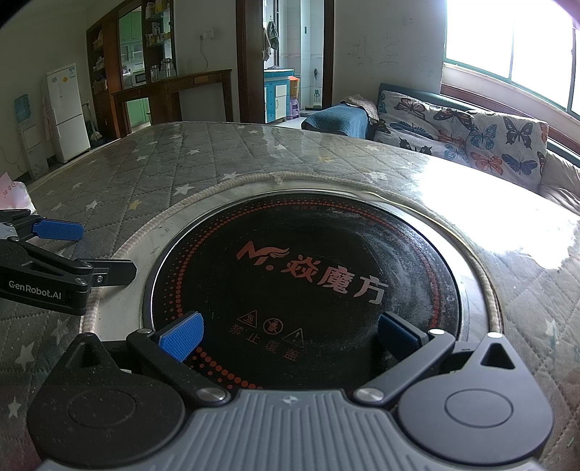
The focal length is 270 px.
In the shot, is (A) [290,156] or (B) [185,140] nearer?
(A) [290,156]

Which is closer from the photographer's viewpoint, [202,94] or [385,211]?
[385,211]

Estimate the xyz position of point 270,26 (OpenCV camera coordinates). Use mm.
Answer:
(-302, -3005, 2600)

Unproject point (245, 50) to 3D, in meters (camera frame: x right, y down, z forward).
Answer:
(-0.406, -1.705, 1.766)

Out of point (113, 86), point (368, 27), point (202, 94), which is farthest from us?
point (113, 86)

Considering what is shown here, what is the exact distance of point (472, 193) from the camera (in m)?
0.297

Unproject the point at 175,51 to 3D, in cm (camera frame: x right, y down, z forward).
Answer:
(-119.5, -204.1, 194.9)

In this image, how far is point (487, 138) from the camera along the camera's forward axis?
115.0 centimetres

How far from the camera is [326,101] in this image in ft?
5.751

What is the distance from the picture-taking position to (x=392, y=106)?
4.517ft

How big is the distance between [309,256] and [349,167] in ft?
0.607

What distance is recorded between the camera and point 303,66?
3311 mm

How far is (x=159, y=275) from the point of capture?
7.34 inches

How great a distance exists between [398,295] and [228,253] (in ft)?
0.421

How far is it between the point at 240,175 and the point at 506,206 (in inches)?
14.03

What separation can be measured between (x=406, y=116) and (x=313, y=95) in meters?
2.863

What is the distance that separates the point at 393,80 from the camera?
1.461 metres

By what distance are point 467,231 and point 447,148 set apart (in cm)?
134.8

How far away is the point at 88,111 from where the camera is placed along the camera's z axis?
2.749 metres

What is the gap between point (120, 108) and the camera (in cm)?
184.3

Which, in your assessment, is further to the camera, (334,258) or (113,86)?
(113,86)

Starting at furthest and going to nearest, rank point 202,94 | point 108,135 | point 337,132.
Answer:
point 108,135
point 202,94
point 337,132

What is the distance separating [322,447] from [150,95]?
7.227 ft
